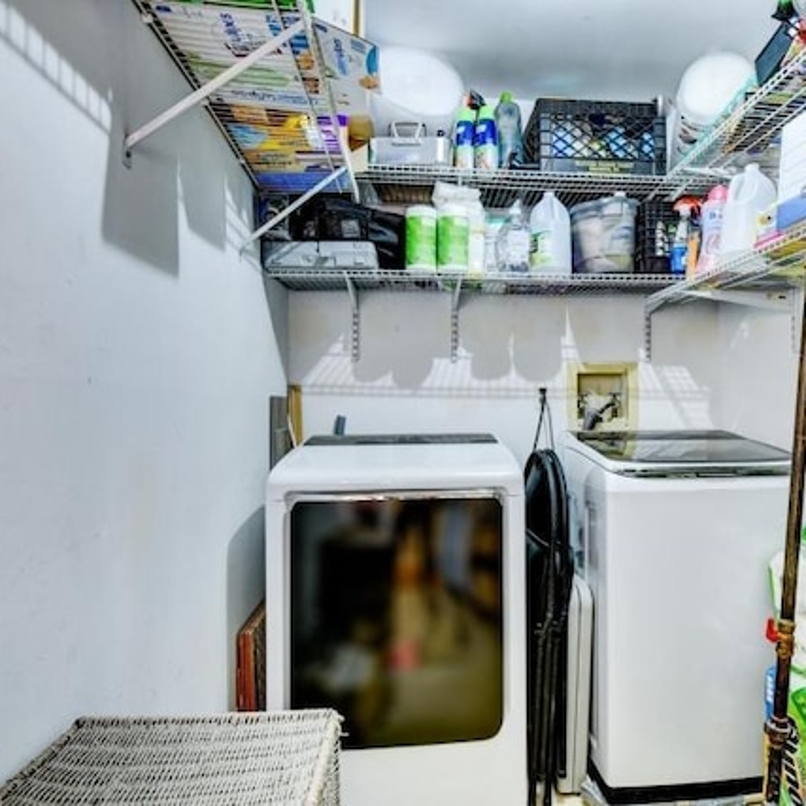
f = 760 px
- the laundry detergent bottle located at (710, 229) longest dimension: 28 centimeters
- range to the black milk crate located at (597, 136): 256 centimeters
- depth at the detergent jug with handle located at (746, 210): 215 centimeters
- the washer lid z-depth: 241 centimeters
